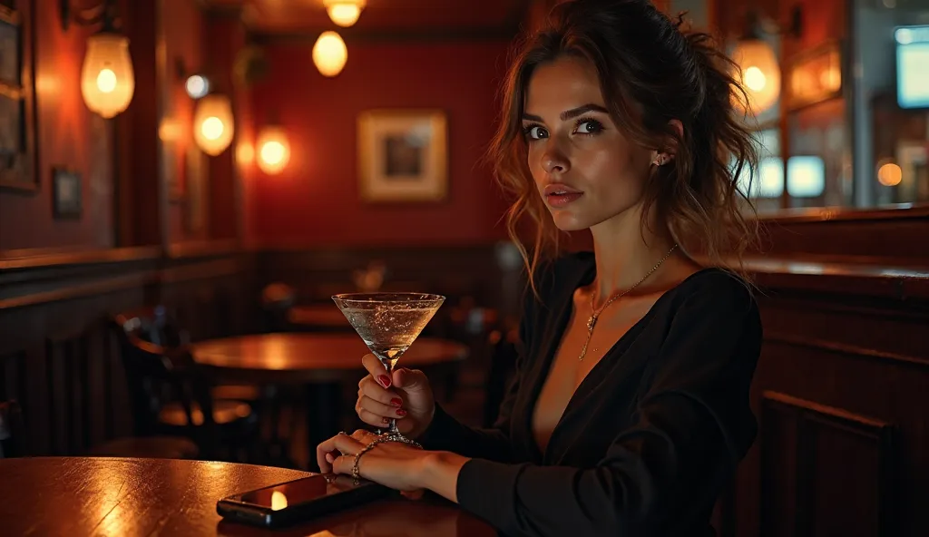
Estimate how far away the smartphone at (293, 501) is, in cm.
123.5
